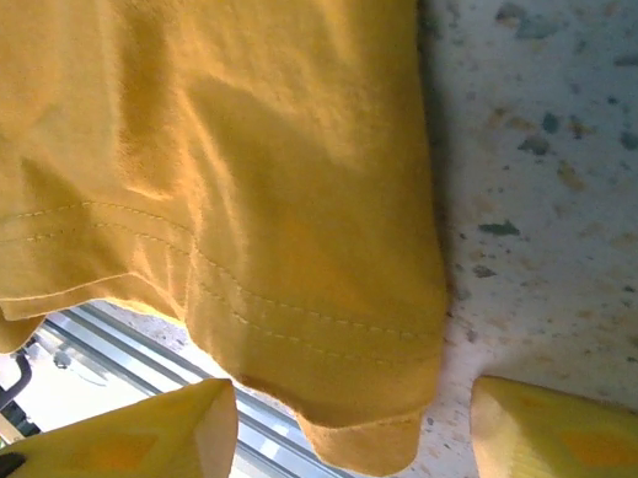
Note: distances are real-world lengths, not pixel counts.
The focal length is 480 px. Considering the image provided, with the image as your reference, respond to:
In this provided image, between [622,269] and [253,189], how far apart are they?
5.5 centimetres

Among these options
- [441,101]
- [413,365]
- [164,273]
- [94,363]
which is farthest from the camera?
[94,363]

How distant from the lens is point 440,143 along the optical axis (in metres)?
0.065

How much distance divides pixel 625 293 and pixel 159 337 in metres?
0.162

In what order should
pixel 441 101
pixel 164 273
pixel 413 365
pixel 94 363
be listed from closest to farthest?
pixel 441 101 < pixel 413 365 < pixel 164 273 < pixel 94 363

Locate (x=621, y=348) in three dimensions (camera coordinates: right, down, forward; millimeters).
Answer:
(43, 16, 67)

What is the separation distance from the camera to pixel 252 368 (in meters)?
0.090

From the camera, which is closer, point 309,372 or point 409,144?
point 409,144

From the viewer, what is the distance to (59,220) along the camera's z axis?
12.4cm

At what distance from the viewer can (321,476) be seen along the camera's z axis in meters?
0.174

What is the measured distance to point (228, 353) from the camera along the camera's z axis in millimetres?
93

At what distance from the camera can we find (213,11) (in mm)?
67

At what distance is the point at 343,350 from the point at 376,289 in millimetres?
14

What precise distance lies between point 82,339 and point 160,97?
0.213 metres

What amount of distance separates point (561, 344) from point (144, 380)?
0.206 meters

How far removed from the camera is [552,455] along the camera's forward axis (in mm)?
61

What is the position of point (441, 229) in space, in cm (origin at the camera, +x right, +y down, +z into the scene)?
(1.9, -0.2, 7.3)

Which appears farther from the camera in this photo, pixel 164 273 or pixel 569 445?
pixel 164 273

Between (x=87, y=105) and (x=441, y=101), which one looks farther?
(x=87, y=105)

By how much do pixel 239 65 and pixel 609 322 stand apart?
6.4 centimetres

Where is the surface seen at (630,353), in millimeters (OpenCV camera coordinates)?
(44, 16, 66)

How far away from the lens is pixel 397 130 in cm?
6.1

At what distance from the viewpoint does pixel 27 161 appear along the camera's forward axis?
12.2cm
